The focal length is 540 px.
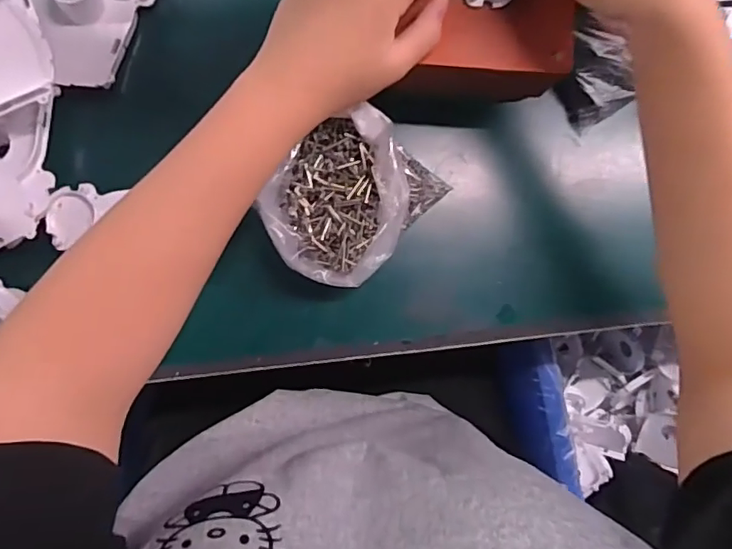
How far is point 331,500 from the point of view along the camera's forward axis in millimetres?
305

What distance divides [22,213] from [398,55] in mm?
245

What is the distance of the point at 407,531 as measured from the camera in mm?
280

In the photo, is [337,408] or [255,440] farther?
[337,408]

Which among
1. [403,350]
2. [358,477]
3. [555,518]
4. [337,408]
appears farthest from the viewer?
[337,408]

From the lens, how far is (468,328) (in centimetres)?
38.5

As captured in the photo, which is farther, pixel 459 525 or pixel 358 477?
pixel 358 477

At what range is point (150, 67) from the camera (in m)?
0.384

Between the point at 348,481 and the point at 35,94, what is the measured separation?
0.286 metres

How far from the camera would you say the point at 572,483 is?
54.4 cm

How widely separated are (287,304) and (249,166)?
0.124m

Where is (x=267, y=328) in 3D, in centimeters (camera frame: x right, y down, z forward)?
(-6.9, 3.8, 38.1)

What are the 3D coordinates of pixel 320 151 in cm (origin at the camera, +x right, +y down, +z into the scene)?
(-3.0, -8.0, 35.4)

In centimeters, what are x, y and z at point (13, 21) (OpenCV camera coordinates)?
(-20.1, -14.4, 30.6)

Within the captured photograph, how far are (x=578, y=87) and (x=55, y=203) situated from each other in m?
0.368

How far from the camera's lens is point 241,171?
0.285 meters

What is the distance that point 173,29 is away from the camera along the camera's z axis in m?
0.382

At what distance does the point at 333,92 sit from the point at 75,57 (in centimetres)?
18.5

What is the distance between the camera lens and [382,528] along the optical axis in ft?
0.957

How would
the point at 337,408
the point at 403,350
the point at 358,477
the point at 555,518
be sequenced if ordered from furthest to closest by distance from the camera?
the point at 337,408, the point at 403,350, the point at 358,477, the point at 555,518

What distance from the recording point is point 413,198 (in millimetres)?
366

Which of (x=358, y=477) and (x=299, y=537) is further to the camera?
(x=358, y=477)

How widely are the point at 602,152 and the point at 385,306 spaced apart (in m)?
0.199
